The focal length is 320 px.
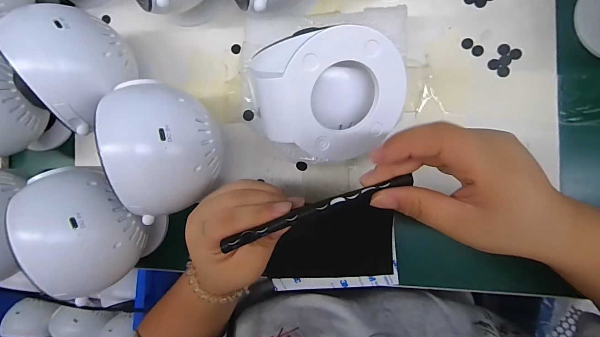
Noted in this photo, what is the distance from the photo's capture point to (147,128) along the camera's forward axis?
0.225m

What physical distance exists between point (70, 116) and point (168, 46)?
0.136 meters

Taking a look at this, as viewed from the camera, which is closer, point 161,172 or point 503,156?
point 503,156

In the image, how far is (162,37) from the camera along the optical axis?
0.353m

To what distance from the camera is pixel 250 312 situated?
0.333 meters

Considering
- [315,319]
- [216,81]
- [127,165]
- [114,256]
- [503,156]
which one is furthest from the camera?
[216,81]

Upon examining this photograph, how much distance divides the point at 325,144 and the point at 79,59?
0.668 feet

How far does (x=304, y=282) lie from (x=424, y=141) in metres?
0.214

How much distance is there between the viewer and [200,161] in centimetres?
24.6

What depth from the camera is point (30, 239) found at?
0.233m

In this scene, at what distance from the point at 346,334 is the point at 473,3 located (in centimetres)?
32.6

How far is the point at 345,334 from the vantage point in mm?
274

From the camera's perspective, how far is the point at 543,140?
29.1 centimetres

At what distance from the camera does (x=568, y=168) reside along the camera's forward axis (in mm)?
287

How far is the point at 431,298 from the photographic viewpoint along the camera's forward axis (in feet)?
1.022

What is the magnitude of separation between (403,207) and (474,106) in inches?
6.96

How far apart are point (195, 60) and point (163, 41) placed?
0.148 feet

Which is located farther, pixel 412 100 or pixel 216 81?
pixel 216 81

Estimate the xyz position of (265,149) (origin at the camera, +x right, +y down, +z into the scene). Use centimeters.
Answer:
(-3.6, -2.0, 33.0)

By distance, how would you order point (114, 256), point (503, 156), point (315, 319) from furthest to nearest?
point (315, 319), point (114, 256), point (503, 156)

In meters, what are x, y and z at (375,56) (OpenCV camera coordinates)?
(0.048, -0.071, 0.200)

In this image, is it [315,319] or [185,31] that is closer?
[315,319]

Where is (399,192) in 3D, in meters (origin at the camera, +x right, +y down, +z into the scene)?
(0.058, 0.014, 0.185)
